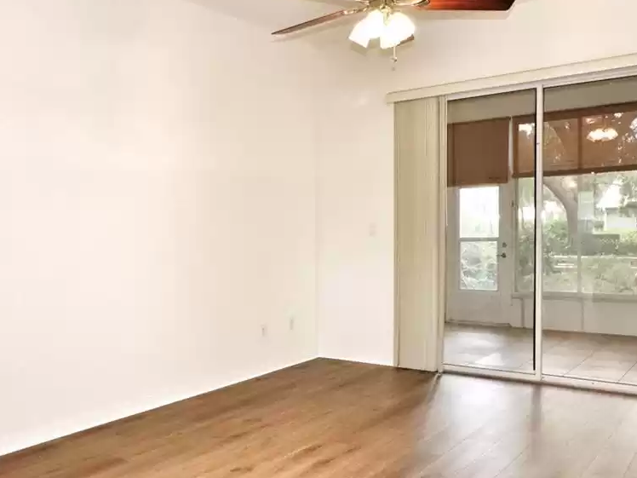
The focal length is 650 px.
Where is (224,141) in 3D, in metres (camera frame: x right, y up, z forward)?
(-0.78, 0.80, 5.22)

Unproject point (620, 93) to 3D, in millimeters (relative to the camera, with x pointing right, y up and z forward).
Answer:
(2295, 1119, 5129)

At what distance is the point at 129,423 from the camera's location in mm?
4226

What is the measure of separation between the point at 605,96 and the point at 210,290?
3.43 metres

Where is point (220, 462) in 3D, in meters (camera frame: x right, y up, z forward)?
(-0.55, -1.24, 3.58)

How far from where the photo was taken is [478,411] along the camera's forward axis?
4613mm

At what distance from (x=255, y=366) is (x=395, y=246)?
5.44 ft

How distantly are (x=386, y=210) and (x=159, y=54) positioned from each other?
2.52 metres

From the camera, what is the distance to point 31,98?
374 centimetres

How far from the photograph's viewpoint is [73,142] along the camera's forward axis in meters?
3.99

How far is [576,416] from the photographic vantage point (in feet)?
14.9

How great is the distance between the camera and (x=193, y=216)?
492 cm

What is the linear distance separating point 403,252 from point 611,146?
6.12ft

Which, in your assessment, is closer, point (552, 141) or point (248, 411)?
point (248, 411)

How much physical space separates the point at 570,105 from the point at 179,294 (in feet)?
11.3

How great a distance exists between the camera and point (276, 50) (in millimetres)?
5811

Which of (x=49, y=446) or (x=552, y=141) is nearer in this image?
(x=49, y=446)

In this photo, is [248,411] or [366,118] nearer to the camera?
[248,411]

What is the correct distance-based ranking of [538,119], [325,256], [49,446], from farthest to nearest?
[325,256]
[538,119]
[49,446]

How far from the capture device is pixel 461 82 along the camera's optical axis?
5542 millimetres

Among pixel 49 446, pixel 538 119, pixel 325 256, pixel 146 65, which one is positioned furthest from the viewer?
pixel 325 256

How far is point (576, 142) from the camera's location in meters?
5.31

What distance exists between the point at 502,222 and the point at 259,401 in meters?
2.56
